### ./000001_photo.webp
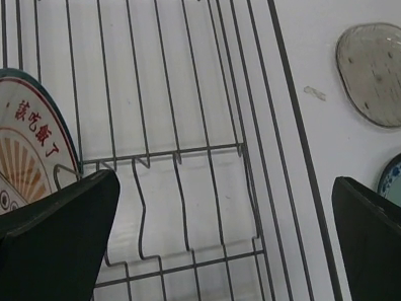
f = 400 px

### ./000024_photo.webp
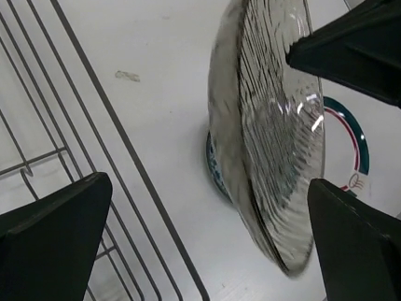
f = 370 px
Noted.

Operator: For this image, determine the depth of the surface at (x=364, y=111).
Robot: 679 millimetres
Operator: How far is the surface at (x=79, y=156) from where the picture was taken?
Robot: 397 millimetres
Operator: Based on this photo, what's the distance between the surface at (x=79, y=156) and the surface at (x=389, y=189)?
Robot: 540 millimetres
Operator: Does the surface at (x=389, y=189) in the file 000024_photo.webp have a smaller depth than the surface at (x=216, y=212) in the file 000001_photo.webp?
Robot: no
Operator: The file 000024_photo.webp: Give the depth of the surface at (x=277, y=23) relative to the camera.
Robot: 198 millimetres
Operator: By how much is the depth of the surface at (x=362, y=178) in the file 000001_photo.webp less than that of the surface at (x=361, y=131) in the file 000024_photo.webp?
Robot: 182 millimetres
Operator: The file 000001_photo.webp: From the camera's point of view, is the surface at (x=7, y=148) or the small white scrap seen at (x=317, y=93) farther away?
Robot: the small white scrap seen at (x=317, y=93)
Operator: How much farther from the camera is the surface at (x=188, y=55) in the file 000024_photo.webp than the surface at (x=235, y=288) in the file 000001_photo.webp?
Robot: 115 millimetres
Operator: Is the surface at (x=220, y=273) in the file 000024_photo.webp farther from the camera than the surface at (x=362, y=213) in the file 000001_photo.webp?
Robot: yes
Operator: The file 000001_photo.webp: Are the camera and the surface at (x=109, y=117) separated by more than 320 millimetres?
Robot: yes
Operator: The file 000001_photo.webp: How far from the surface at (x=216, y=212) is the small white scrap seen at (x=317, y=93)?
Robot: 193 millimetres
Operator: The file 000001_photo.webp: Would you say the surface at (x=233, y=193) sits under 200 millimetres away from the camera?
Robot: no
